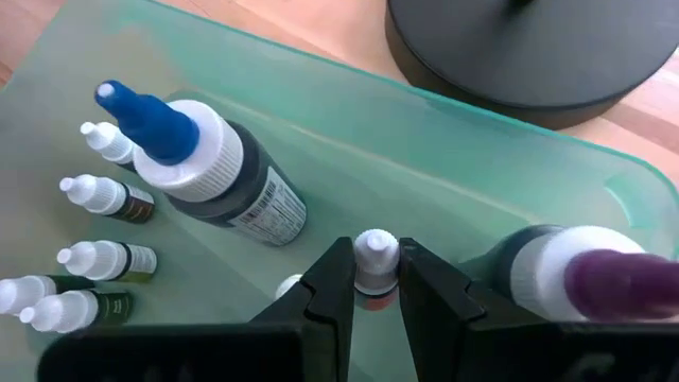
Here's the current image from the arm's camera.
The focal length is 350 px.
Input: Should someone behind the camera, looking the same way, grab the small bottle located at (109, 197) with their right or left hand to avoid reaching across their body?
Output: Left
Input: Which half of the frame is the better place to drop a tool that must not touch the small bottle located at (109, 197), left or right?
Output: Right
